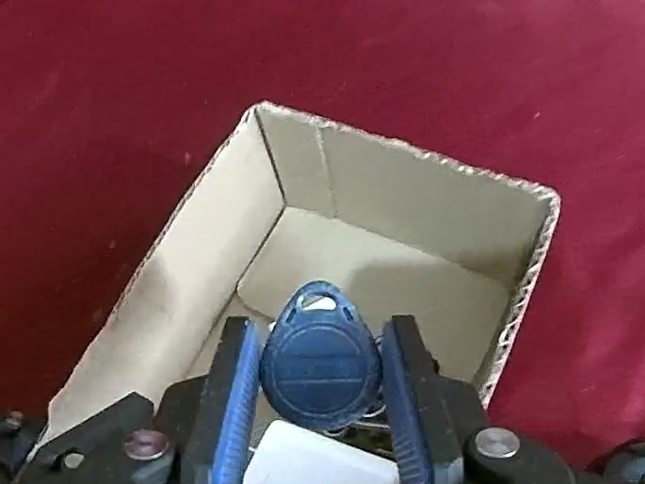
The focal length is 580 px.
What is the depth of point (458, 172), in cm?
19.3
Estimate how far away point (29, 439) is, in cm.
16.1
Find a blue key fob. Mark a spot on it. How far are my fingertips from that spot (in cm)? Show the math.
Where the fingertips would meet: at (326, 344), depth ≈ 12.9 cm
Blue key fob: at (318, 370), depth ≈ 11.8 cm
Forward = object depth - fingertip depth = 11.8 - 12.9 = -1.1 cm
Right of the fingertips ≈ -0.2 cm
Down from the fingertips ≈ 0.3 cm
Distance = sqrt(forward^2 + right^2 + down^2) = sqrt((-1.1)^2 + (-0.2)^2 + 0.3^2) = 1.2 cm
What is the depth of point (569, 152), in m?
0.268
